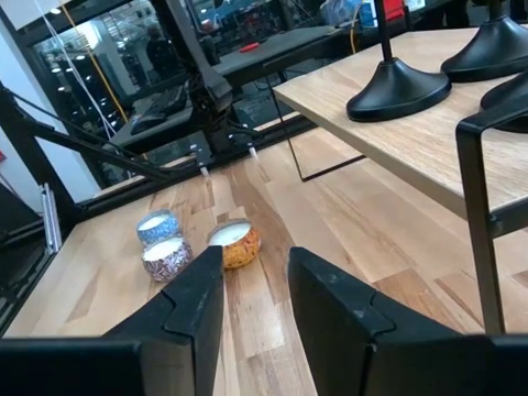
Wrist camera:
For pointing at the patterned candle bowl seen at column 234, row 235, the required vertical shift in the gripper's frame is down.
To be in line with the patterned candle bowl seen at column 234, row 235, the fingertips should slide 0.4 cm to the left.
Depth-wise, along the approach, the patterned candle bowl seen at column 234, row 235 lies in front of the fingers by 27.5 cm.
